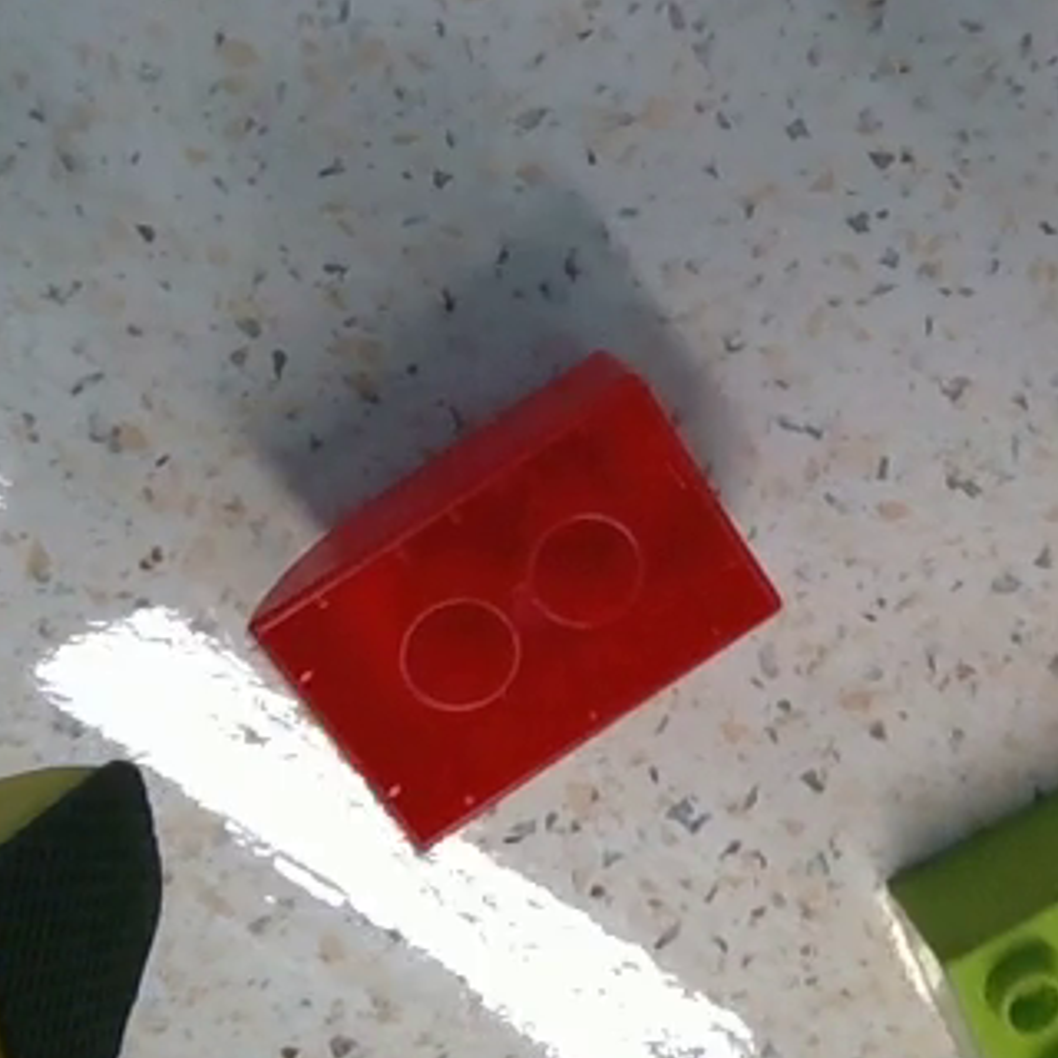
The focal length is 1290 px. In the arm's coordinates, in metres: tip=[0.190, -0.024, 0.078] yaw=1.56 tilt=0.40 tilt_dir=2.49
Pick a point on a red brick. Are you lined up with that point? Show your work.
Red brick: pixel (517, 593)
Going straight down, the gripper lands at: (555, 622)
Error right in the picture: about -0.004 m
Error up in the picture: about 0.004 m
Picture right, in the arm's axes = (cos(yaw), sin(yaw)) = (cos(1.56), sin(1.56)) = (0.011, 1.000)
Picture up, in the arm's axes = (-sin(yaw), cos(yaw)) = (-1.000, 0.011)
Move = error right * picture right + error up * picture up = -0.004 * (0.011, 1.000) + 0.004 * (-1.000, 0.011) = (-0.004, -0.004) m
New position = tip + move = (0.190, -0.024) + (-0.004, -0.004) = (0.186, -0.028) m
Length of the move = sqrt((-0.004)^2 + (-0.004)^2) = 0.006 m
Lined up (within 0.02 m)? 0.006 < 0.02, so yes
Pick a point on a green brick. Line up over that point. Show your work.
Green brick: pixel (1056, 957)
Going straight down, the gripper lands at: (555, 622)
Error right in the picture: about 0.064 m
Error up in the picture: about -0.050 m
Picture right, in the arm's axes = (cos(yaw), sin(yaw)) = (cos(1.56), sin(1.56)) = (0.011, 1.000)
Picture up, in the arm's axes = (-sin(yaw), cos(yaw)) = (-1.000, 0.011)
Move = error right * picture right + error up * picture up = 0.064 * (0.011, 1.000) + (-0.050) * (-1.000, 0.011) = (0.051, 0.063) m
New position = tip + move = (0.190, -0.024) + (0.051, 0.063) = (0.241, 0.039) m
Length of the move = sqrt(0.051^2 + 0.063^2) = 0.081 m
Lined up before moving (within 0.02 m)? 0.081 >= 0.02, so no
